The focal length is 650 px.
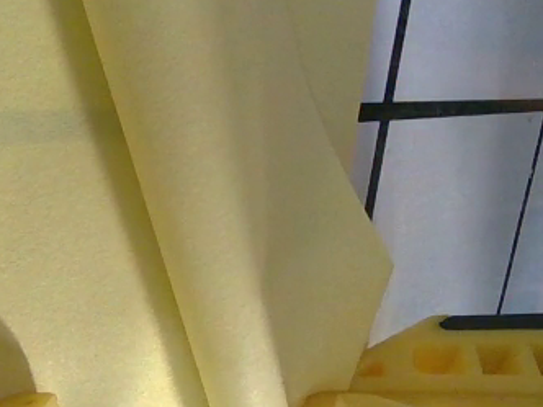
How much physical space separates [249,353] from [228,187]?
1.13 inches

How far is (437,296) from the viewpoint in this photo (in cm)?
19.1

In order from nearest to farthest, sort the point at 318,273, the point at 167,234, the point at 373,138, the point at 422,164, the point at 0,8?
the point at 0,8
the point at 167,234
the point at 318,273
the point at 373,138
the point at 422,164

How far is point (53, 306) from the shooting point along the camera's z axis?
0.283 feet

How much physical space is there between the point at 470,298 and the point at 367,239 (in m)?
0.100

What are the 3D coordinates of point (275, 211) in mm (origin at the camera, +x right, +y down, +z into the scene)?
(0, 1, 103)

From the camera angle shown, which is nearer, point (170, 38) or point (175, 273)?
point (170, 38)

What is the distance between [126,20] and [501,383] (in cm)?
10.6

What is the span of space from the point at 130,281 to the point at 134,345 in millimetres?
12

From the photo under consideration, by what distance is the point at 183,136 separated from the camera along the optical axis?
0.081 meters

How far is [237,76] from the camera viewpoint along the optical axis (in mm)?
85

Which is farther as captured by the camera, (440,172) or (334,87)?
(440,172)

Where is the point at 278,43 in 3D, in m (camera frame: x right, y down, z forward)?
(0.001, -0.023, 0.093)

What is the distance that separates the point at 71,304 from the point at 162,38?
0.040 metres

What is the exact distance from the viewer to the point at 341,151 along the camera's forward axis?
13.0 centimetres

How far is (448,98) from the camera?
0.531ft

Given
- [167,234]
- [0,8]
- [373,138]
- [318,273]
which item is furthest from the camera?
[373,138]

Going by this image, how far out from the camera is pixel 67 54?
0.254 ft

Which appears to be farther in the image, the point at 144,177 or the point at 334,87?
the point at 334,87

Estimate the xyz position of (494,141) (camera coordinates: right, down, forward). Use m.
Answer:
(0.062, -0.018, 0.191)

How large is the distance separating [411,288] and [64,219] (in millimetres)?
113

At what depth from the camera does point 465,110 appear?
0.171m

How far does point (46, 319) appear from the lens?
8.6 cm
